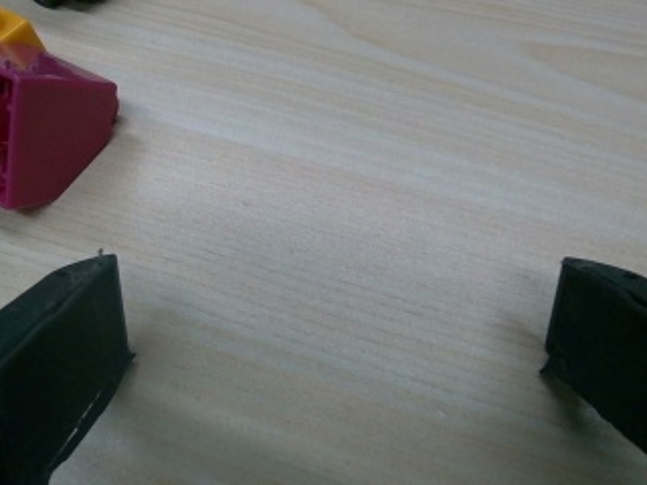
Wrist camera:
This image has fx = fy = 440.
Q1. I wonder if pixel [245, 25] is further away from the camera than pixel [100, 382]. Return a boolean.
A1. True

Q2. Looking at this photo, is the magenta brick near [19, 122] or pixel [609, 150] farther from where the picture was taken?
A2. Pixel [609, 150]

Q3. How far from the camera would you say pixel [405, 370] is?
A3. 0.096 m

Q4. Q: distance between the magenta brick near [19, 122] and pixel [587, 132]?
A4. 0.147 m

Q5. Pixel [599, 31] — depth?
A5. 0.150 m

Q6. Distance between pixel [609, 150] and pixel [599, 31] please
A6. 0.051 m

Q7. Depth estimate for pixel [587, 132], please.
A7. 0.130 m

